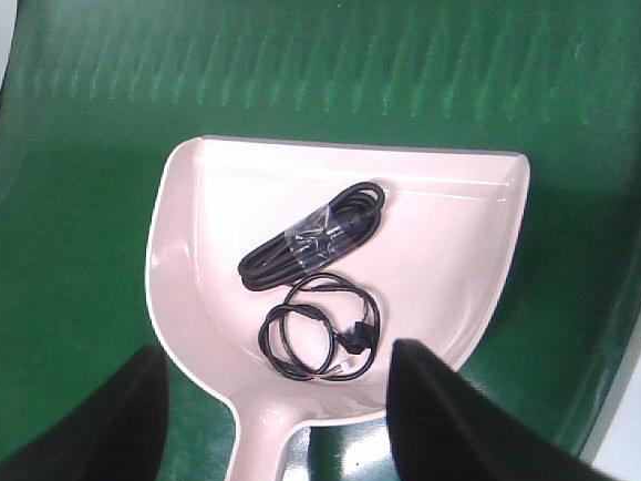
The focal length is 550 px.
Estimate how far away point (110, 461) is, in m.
0.08
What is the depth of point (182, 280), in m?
0.37
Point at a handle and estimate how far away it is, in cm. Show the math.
Location: (265, 429)
Edge pixels: (230, 465), (282, 476)
Apparent span = sqrt((282 - 230)**2 + (476 - 465)**2) = 53 px
True span ~ 2.8 cm
Depth = focal length * true span / apparent span = 550 * 2.8 / 53 = 29.1 cm
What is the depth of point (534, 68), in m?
0.32
